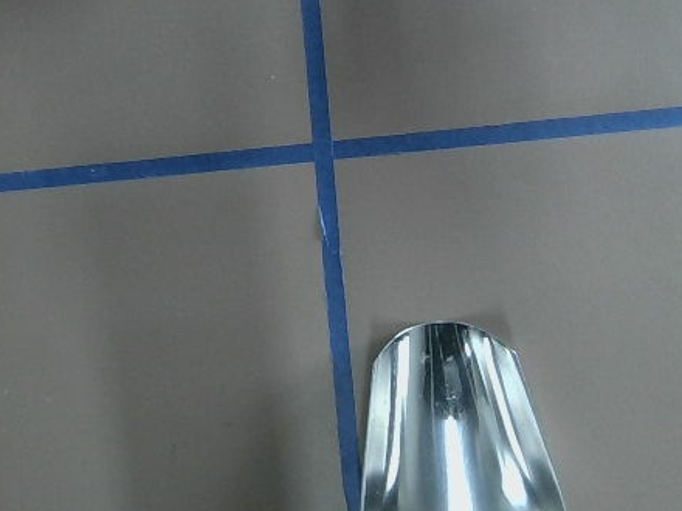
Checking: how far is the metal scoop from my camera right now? 35.6 cm
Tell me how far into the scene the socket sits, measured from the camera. I can't answer that: there isn't a socket in the photo.
